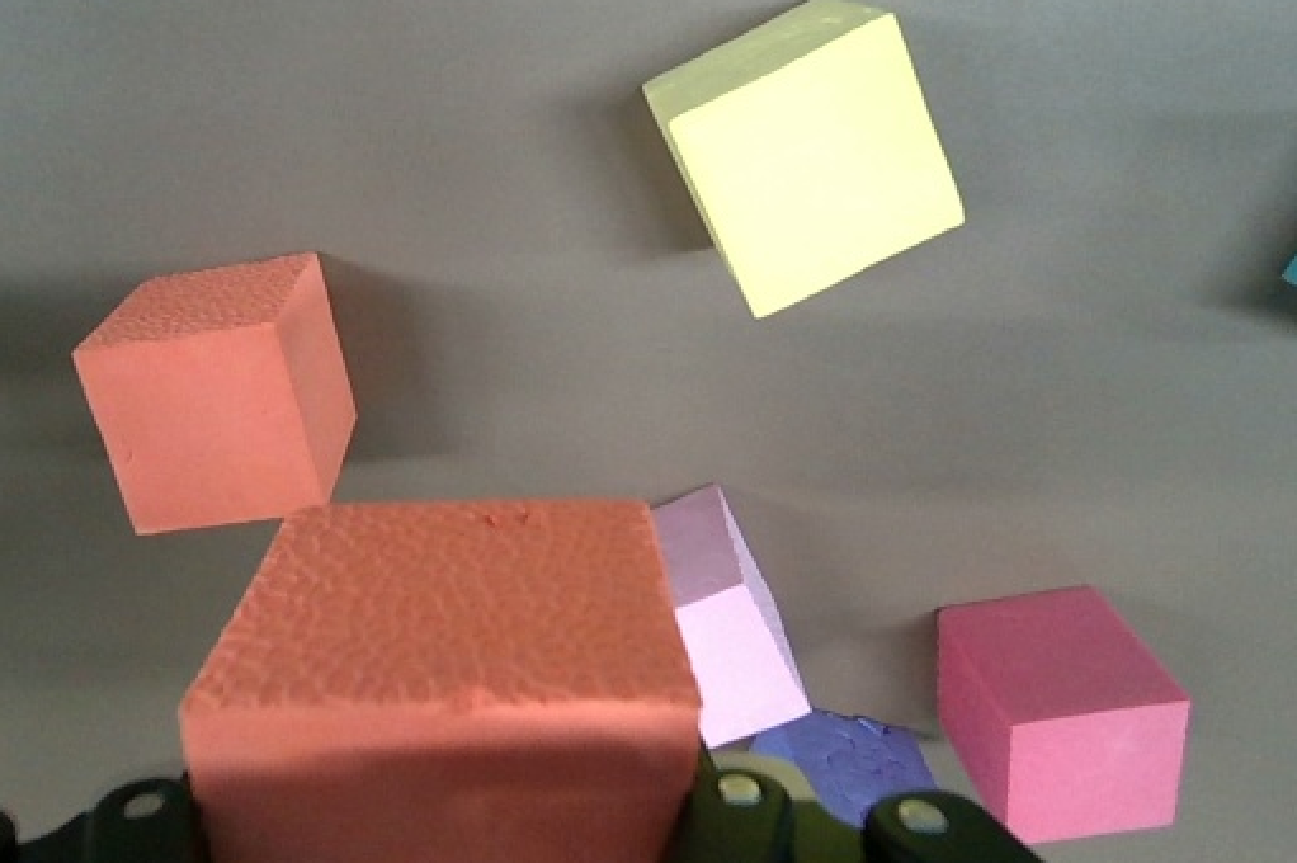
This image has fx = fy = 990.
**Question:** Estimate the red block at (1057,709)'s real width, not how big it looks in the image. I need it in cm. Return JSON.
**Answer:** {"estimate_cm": 9.0}

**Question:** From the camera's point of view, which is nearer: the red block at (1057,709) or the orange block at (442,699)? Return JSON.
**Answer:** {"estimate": "orange block"}

